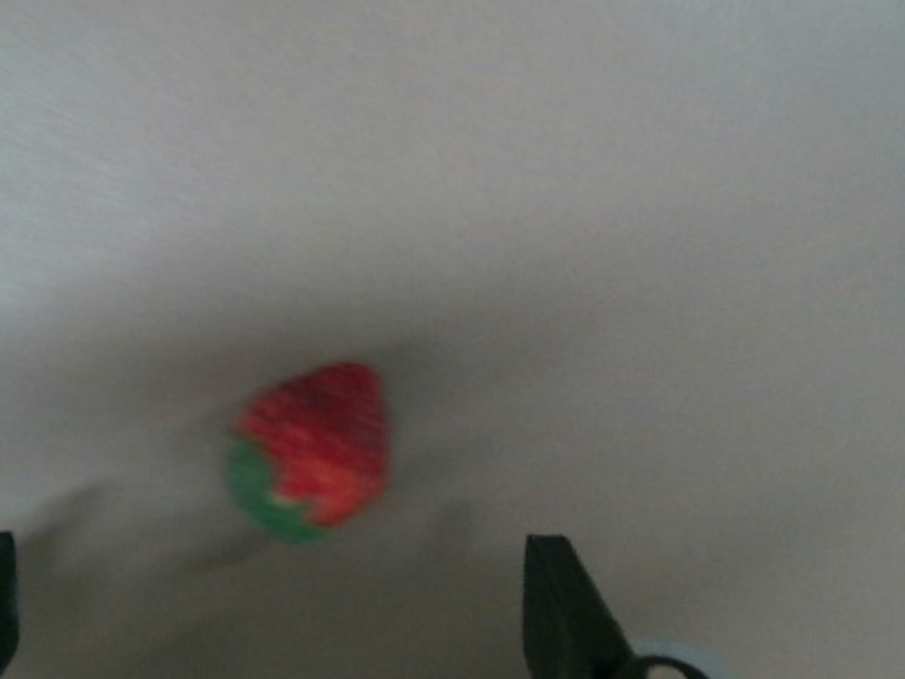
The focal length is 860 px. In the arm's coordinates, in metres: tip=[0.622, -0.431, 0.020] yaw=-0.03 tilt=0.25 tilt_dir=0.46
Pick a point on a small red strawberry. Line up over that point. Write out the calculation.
Small red strawberry: at (311, 440)
Spot straight below the gripper: (263, 536)
Gap right in the picture ~ 0.009 m
Gap up in the picture ~ 0.020 m
Picture right, in the arm's axes = (cos(yaw), sin(yaw)) = (cos(-0.03), sin(-0.03)) = (1.000, -0.030)
Picture up, in the arm's axes = (-sin(yaw), cos(yaw)) = (0.030, 1.000)
Move = gap right * picture right + gap up * picture up = 0.009 * (1.000, -0.030) + 0.020 * (0.030, 1.000) = (0.010, 0.020) m
Goal = tip + move = (0.622, -0.431) + (0.010, 0.020) = (0.632, -0.411) m
Distance to move = sqrt(0.010**2 + 0.020**2) = 0.022 m
Lined up to begin with (within 0.02 m)? 0.022 >= 0.02, so no
